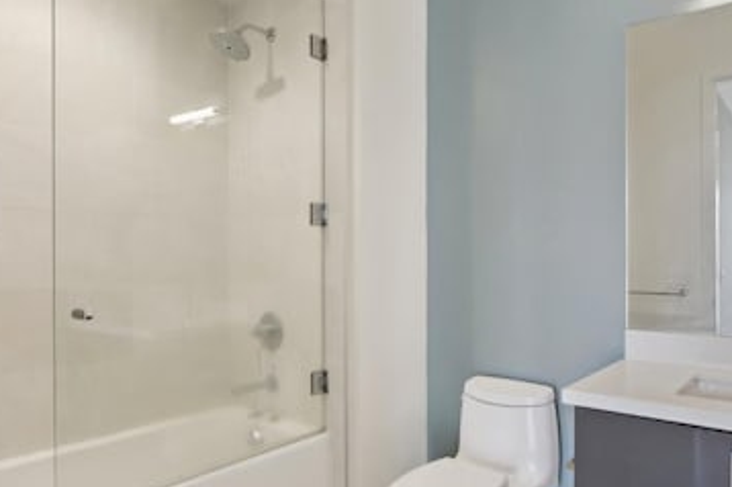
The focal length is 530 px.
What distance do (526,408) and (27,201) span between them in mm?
2092

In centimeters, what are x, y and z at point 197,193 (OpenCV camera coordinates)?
(-68, -20, 249)

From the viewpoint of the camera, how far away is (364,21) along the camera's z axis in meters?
2.28

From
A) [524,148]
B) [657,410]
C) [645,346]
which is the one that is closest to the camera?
[657,410]

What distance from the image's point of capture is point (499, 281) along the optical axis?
7.19 feet

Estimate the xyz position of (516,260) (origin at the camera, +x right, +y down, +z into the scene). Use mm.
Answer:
(635, 73, 2136)

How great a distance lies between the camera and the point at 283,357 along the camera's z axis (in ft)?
7.97

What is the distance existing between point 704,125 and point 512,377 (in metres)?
1.20

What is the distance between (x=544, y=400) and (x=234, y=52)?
6.28 ft

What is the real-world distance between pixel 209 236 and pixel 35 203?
0.63 metres

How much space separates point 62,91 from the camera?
2354mm

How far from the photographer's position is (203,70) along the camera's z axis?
8.02 feet

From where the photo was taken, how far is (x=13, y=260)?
2.37 meters

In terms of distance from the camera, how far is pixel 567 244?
1.98 metres

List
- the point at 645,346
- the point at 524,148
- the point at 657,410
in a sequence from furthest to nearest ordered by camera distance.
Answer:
the point at 524,148 > the point at 645,346 > the point at 657,410

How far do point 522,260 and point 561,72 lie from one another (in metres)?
0.76

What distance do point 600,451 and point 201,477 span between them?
1.31 metres

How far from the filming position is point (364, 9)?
7.49 ft

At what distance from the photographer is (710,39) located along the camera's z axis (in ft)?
5.38

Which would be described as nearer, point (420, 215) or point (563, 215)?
point (563, 215)

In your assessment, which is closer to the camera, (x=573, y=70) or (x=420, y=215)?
(x=573, y=70)

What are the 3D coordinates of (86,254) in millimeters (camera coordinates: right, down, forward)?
(-952, 50, 2156)
